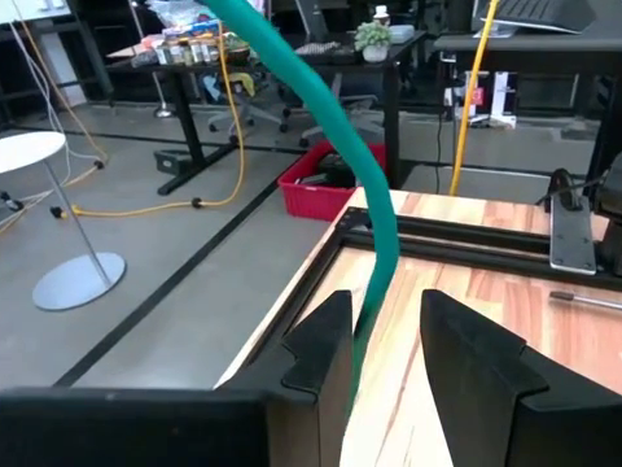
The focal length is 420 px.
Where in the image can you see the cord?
[367,195]

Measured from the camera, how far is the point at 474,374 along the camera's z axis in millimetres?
67

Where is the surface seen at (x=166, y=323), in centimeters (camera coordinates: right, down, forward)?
(-57.5, 36.0, 170.4)

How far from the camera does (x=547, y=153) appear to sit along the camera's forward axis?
2.606 meters

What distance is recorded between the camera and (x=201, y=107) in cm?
392.9

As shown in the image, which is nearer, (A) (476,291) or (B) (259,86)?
(A) (476,291)

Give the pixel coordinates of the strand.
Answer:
[357,340]

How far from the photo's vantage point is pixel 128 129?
3.869 m

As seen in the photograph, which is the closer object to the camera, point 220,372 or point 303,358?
point 303,358

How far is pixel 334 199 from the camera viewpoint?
6.898 ft

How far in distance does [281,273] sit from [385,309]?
139.3 cm

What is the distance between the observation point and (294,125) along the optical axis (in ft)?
11.107

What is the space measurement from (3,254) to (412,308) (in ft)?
8.199

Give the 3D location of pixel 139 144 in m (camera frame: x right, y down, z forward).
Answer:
(-1.402, -0.727, 3.521)

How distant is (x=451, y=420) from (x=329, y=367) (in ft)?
0.104

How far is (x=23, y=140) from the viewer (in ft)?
5.750

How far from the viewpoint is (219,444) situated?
3.6 cm

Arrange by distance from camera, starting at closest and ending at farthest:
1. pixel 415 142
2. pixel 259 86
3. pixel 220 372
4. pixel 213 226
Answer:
pixel 220 372 < pixel 213 226 < pixel 415 142 < pixel 259 86

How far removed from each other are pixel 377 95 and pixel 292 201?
1091mm
